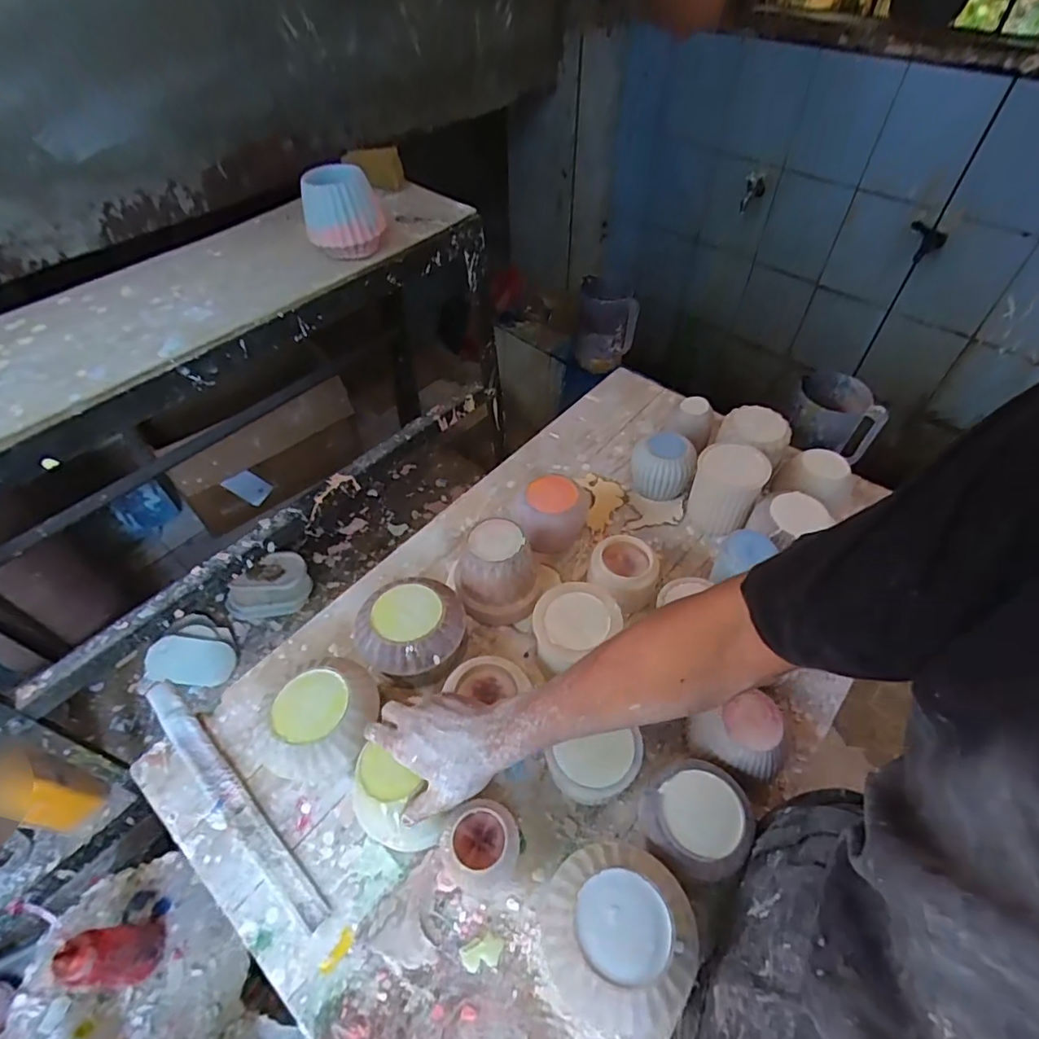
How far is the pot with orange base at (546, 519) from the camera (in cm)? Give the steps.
Endpoints: (551, 473), (551, 555)
Physical size ≈ 11.8 cm
Size in the image = 555 − 473 = 82 px
Focal length ≈ 550 px
Depth = focal length × physical size ÷ size in the image = 550 × 11.8 ÷ 82 = 79.1 cm
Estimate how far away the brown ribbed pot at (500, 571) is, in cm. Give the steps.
Endpoints: (495, 517), (495, 625)
Physical size ≈ 14.2 cm
Size in the image = 625 − 517 = 108 px
Depth = focal length × physical size ÷ size in the image = 550 × 14.2 ÷ 108 = 72.3 cm
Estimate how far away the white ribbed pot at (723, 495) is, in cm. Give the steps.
Endpoints: (739, 444), (714, 537)
Physical size ≈ 14.3 cm
Size in the image = √((739 − 714)² + (537 − 444)²) = 96 px
Depth = focal length × physical size ÷ size in the image = 550 × 14.3 ÷ 96 = 81.9 cm
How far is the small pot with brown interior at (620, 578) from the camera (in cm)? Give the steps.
Endpoints: (595, 546), (652, 598)
Physical size ≈ 10.5 cm
Size in the image = √((652 − 595)² + (598 − 546)²) = 77 px
Depth = focal length × physical size ÷ size in the image = 550 × 10.5 ÷ 77 = 75.0 cm
